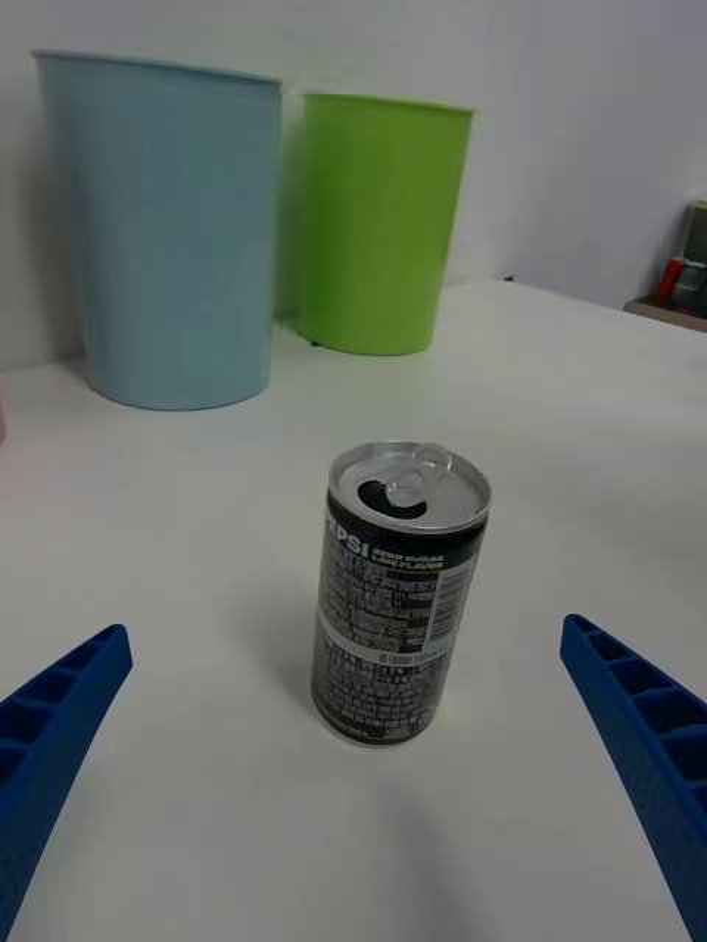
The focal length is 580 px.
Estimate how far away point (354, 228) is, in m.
0.529
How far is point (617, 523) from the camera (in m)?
0.359
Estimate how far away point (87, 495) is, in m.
0.341
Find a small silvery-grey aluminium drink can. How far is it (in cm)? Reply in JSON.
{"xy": [401, 545], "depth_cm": 16.9}
